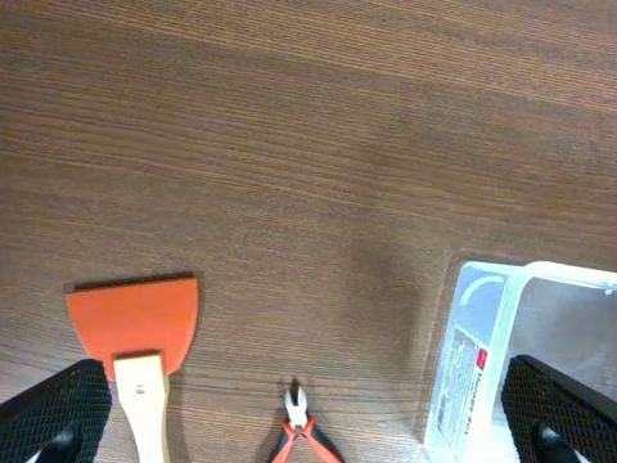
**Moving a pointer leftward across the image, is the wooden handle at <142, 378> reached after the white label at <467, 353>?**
yes

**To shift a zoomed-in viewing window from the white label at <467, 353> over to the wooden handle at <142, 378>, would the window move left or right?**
left

